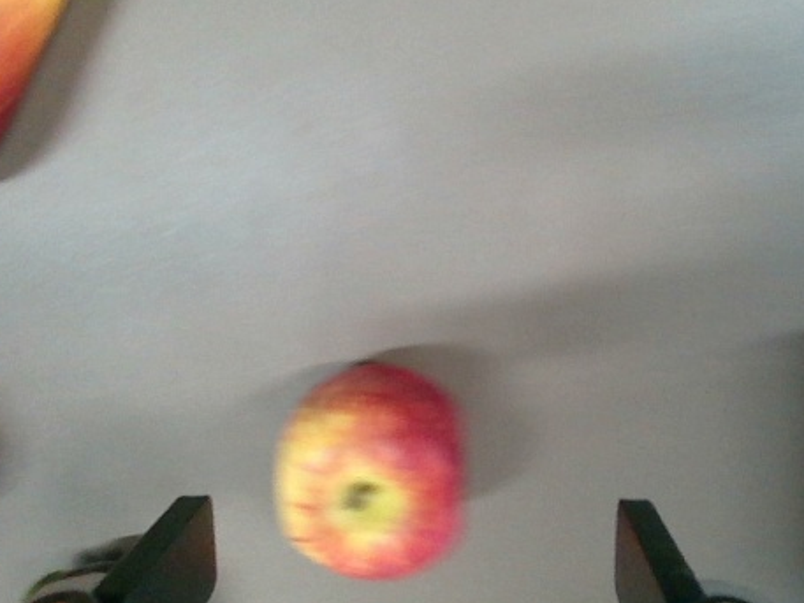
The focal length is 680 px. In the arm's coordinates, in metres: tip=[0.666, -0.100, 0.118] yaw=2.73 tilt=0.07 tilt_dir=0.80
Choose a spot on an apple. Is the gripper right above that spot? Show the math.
Apple: pixel (368, 454)
Spot straight below the gripper: (432, 428)
Error right in the picture ≈ -0.021 m
Error up in the picture ≈ -0.005 m
Picture right, in the arm's axes = (cos(yaw), sin(yaw)) = (cos(2.73), sin(2.73)) = (-0.916, 0.400)
Picture up, in the arm's axes = (-sin(yaw), cos(yaw)) = (-0.400, -0.916)
Move = error right × picture right + error up × picture up = -0.021 × (-0.916, 0.400) + (-0.005) × (-0.400, -0.916) = (0.021, -0.004) m
New position = tip + move = (0.666, -0.100) + (0.021, -0.004) = (0.687, -0.104) m
Distance to move = √(0.021² + (-0.004)²) = 0.021 m
Lined up (within 0.02 m)? 0.021 ≥ 0.02, so no
